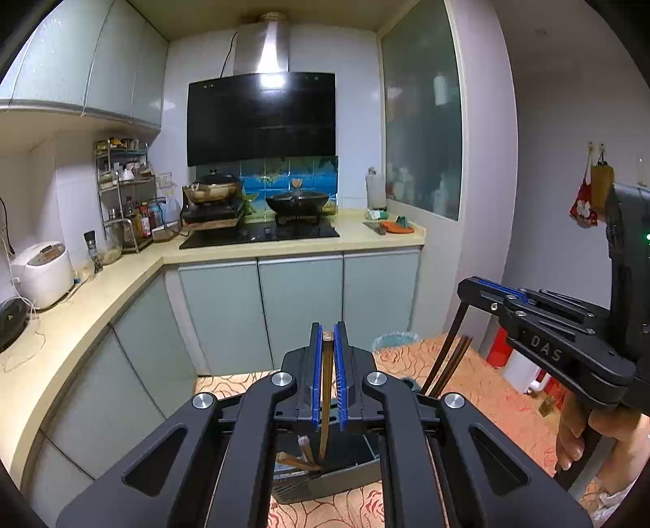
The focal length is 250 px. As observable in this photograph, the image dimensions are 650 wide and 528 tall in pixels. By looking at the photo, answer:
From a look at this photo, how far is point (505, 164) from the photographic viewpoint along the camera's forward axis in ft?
2.414

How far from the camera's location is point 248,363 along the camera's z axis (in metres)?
1.208

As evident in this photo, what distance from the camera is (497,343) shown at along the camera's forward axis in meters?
0.807

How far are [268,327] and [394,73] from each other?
1563mm

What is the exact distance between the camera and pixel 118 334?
0.558 m

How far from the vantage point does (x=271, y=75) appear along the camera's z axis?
3.452 feet

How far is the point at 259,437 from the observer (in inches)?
2.02

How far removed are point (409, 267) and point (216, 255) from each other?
0.871 meters

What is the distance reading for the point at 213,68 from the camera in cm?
103.4

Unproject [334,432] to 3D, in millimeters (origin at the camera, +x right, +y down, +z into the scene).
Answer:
(12, 187, 244)

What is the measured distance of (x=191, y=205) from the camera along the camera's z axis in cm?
114.4

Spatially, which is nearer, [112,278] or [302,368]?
[302,368]

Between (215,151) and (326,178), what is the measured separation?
0.679 m

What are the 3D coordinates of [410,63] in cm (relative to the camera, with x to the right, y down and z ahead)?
(44.4, -105.6, 90.1)

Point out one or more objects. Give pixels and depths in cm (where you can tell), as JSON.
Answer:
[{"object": "light wooden chopstick", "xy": [323, 406]}, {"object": "dark grey utensil holder", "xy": [325, 483], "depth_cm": 21.8}]

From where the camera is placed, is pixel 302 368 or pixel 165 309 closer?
pixel 302 368

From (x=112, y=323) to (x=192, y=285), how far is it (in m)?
0.468

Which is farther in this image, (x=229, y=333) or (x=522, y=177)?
(x=522, y=177)
